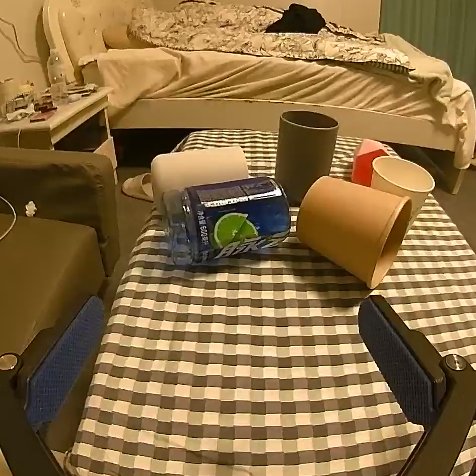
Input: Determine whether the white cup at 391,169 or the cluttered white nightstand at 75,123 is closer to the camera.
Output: white cup
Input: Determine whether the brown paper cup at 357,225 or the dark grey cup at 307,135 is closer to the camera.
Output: brown paper cup
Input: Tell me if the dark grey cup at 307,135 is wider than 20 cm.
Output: no
